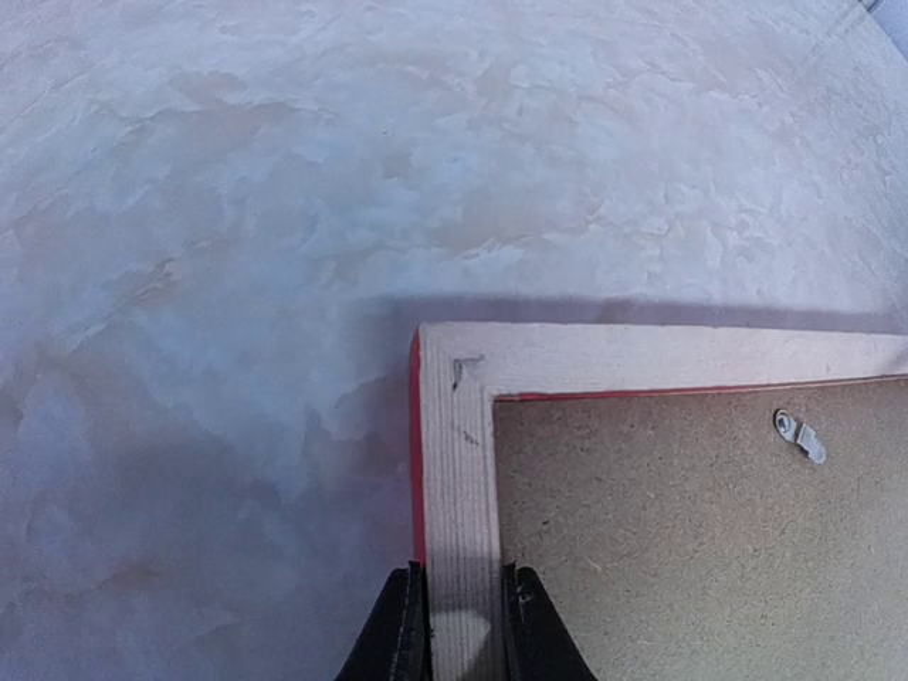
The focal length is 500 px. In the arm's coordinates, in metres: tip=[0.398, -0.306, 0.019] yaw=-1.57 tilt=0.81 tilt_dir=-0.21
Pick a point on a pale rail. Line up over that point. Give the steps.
Pale rail: pixel (461, 468)
Spot straight below the gripper: (461, 589)
Offset right in the image ≈ -0.001 m
Offset up in the image ≈ 0.025 m
Image right, in the arm's axes = (cos(yaw), sin(yaw)) = (cos(-1.57), sin(-1.57)) = (0.001, -1.000)
Image up, in the arm's axes = (-sin(yaw), cos(yaw)) = (1.000, 0.001)
Move = offset right * image right + offset up * image up = -0.001 * (0.001, -1.000) + 0.025 * (1.000, 0.001) = (0.025, 0.001) m
Target = tip + move = (0.398, -0.306) + (0.025, 0.001) = (0.423, -0.305) m
Distance to move = sqrt(0.025^2 + 0.001^2) = 0.025 m
Already lined up (within 0.02 m)? 0.025 >= 0.02, so no
